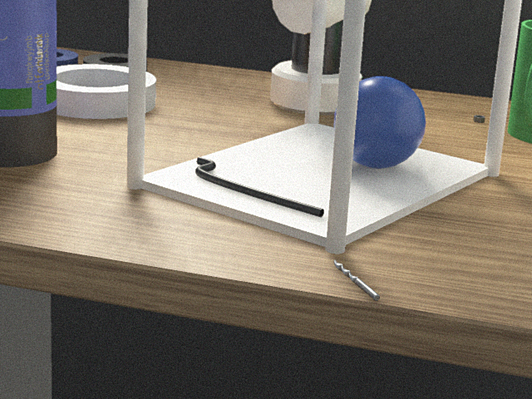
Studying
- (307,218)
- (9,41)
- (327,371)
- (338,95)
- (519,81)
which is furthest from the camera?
(327,371)

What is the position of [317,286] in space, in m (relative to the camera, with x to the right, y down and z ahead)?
(0.030, 0.052, 0.653)

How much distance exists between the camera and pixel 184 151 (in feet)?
2.94

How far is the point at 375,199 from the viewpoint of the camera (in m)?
0.79

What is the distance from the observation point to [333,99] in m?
1.02

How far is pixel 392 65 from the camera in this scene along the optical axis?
135.6cm

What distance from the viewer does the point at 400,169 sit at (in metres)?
0.86

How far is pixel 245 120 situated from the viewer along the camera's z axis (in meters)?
0.99

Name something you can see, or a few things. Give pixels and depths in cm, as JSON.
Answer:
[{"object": "ball", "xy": [386, 123], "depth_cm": 81.7}]

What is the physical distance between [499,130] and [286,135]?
0.18 m

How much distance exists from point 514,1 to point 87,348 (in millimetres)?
969

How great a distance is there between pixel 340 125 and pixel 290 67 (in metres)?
0.39

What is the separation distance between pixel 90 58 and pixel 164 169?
0.33 m

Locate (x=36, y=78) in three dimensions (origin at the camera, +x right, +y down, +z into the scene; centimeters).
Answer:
(-17.1, -9.0, 82.1)

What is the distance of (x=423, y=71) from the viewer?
134.8cm

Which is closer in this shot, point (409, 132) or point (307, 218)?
point (307, 218)

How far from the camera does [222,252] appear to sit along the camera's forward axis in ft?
2.28
